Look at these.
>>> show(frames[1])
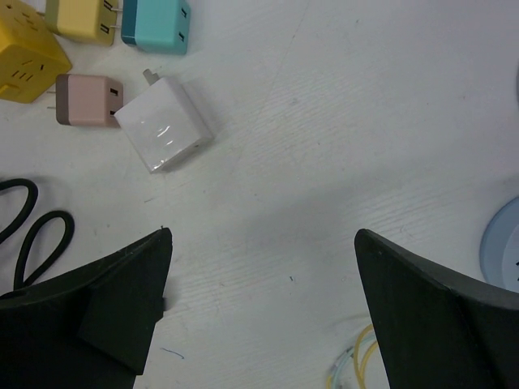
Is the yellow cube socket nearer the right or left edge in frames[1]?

left

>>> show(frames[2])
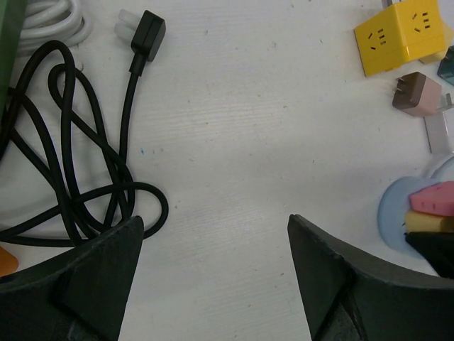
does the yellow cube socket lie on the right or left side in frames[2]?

right

